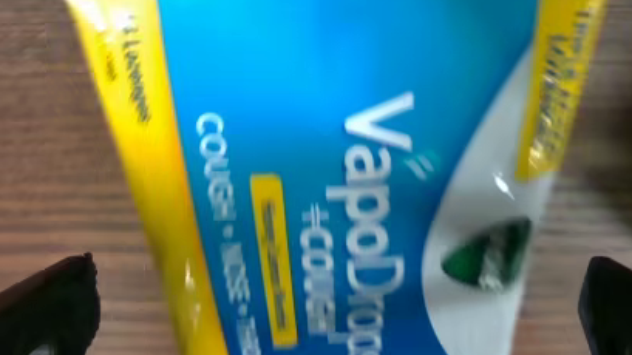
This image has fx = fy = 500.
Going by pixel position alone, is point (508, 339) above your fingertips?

No.

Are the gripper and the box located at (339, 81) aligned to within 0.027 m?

No.

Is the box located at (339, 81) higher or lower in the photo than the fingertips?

Higher.

